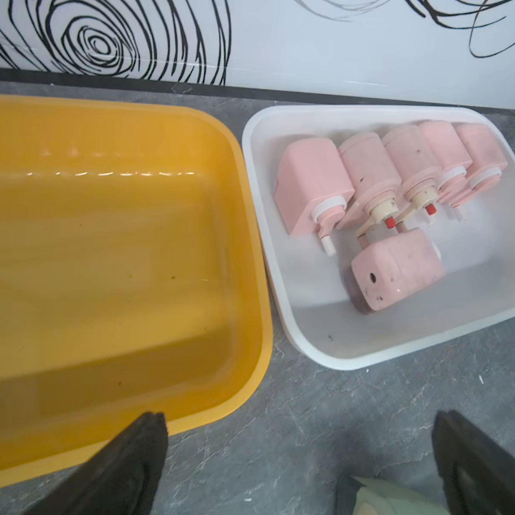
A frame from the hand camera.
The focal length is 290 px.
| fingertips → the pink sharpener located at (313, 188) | 20 centimetres |
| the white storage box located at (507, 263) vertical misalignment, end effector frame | 9 centimetres down |
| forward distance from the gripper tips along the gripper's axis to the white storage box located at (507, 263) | 28 centimetres |
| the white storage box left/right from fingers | 29 centimetres right |
